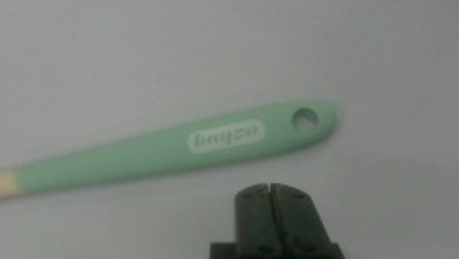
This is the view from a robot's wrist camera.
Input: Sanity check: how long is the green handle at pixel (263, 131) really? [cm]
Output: 11.5
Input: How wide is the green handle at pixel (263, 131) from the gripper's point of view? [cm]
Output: 1.4
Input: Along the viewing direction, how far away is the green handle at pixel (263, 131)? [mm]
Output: 138
